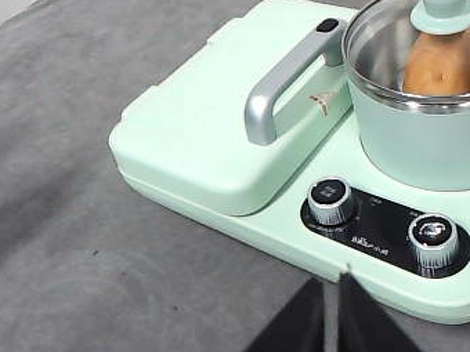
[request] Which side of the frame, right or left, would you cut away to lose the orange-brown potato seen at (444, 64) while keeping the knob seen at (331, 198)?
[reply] right
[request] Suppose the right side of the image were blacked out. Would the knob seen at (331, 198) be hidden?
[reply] yes
